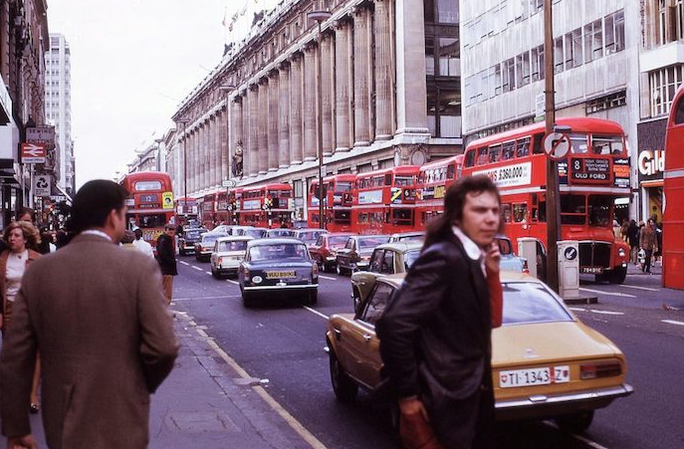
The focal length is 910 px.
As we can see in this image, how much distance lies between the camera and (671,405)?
880 centimetres

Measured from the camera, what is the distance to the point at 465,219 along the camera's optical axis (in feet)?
12.9

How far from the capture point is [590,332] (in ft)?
25.2

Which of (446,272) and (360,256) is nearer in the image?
(446,272)

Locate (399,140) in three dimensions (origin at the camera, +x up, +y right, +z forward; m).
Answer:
(5.65, 3.90, 61.51)

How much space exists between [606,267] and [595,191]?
221cm

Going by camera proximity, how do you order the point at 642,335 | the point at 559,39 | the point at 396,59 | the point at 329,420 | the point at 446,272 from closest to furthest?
the point at 446,272 < the point at 329,420 < the point at 642,335 < the point at 559,39 < the point at 396,59

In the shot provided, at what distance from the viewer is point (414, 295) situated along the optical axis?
3.76 metres

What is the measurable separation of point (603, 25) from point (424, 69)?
24068 mm

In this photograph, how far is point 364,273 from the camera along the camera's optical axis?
16.3m

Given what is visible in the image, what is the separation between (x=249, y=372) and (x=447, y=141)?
5195cm

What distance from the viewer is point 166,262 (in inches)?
707

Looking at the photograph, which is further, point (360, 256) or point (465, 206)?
point (360, 256)

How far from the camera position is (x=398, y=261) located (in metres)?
15.4

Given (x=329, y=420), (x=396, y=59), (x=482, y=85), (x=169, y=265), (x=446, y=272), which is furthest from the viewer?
(x=396, y=59)

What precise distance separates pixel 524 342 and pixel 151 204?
38.2m

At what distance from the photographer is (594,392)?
22.9ft

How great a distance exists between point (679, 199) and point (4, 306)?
13533mm

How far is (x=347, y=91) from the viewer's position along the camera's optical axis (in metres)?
74.1

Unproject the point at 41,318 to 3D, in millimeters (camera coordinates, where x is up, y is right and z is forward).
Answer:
(-372, -1194, 3605)

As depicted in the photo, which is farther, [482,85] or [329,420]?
[482,85]

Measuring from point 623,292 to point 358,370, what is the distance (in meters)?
16.2

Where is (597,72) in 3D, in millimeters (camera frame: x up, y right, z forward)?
(6722, 11288, 40282)
